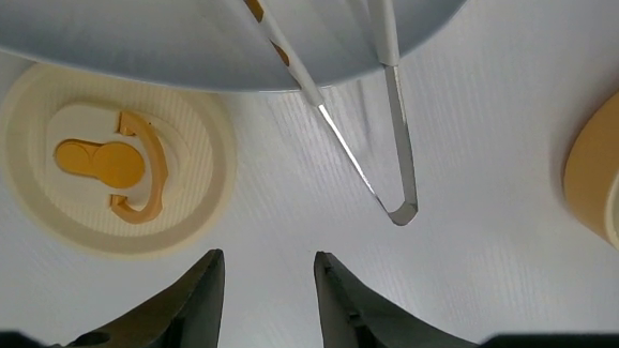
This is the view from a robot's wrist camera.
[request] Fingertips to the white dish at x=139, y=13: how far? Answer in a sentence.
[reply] The white dish at x=139, y=13 is 12.4 centimetres away.
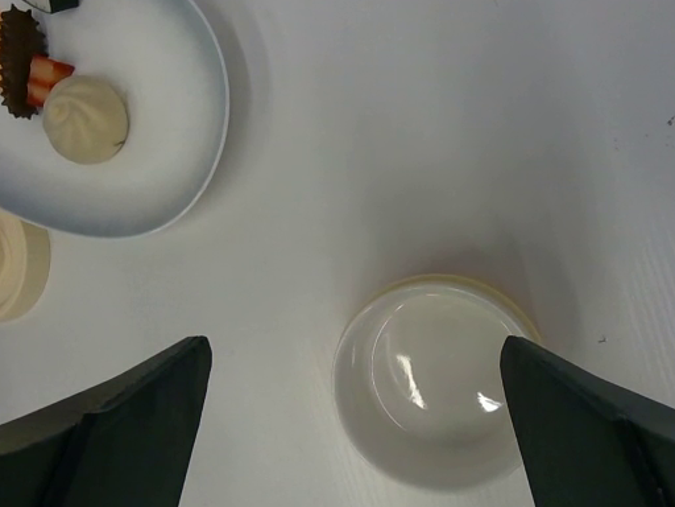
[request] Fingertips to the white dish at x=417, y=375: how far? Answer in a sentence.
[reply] The white dish at x=417, y=375 is 17.3 centimetres away.
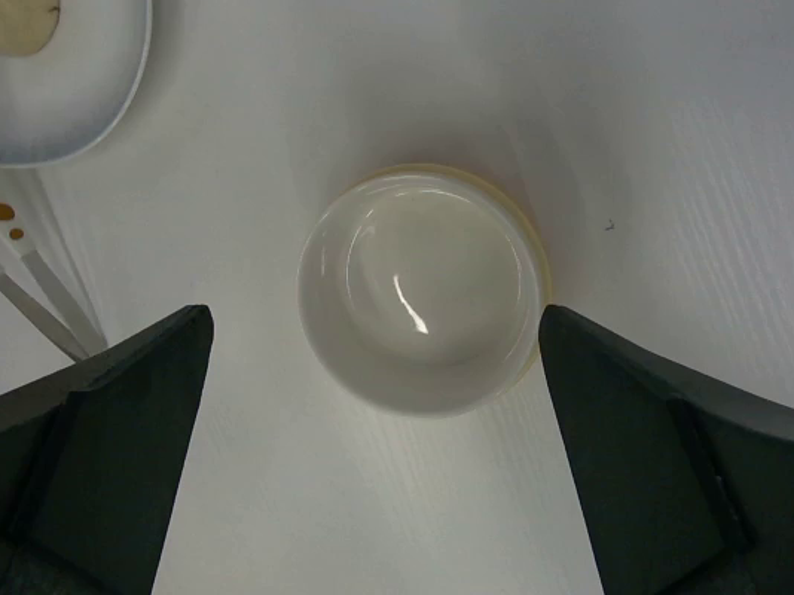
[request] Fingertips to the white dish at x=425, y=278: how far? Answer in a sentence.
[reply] The white dish at x=425, y=278 is 15.4 centimetres away.
